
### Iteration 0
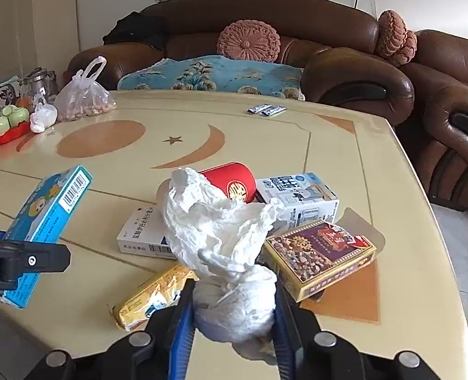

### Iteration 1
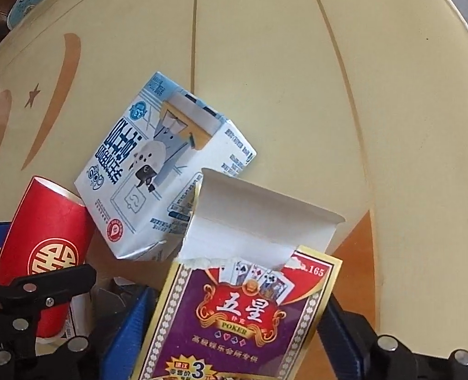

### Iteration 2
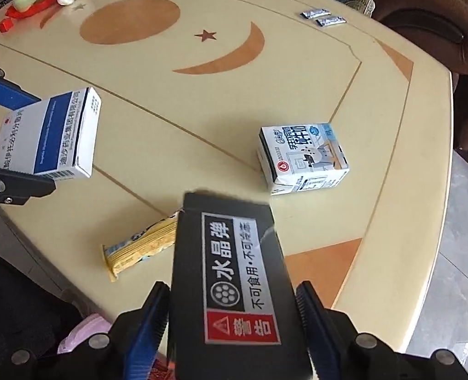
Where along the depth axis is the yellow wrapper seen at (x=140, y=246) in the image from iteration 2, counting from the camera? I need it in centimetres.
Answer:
24.5 cm or so.
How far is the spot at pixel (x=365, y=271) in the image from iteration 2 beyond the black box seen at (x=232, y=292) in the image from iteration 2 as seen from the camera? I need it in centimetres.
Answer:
By about 17.7 cm.
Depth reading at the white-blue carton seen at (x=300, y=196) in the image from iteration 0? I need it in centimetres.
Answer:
I'd say 29.8 cm.
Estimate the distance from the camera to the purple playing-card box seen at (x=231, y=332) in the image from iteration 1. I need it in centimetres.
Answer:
Close to 9.1 cm.
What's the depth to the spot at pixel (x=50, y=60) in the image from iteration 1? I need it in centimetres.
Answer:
Estimated at 29.6 cm.
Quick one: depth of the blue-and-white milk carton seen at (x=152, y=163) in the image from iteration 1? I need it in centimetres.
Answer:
The blue-and-white milk carton seen at (x=152, y=163) in the image from iteration 1 sits about 12.9 cm away.
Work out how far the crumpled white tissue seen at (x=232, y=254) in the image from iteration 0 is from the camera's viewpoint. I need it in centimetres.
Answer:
Maybe 11.9 cm.
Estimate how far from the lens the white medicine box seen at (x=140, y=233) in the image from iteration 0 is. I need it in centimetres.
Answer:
The depth is 27.7 cm.
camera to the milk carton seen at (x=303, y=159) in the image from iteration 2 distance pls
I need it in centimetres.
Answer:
The camera is 27.8 cm from the milk carton seen at (x=303, y=159) in the image from iteration 2.
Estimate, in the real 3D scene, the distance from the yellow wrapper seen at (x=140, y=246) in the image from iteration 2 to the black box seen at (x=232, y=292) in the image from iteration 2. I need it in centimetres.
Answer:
I'd say 16.8 cm.
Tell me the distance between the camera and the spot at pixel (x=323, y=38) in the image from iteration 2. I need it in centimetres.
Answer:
Roughly 46.2 cm.
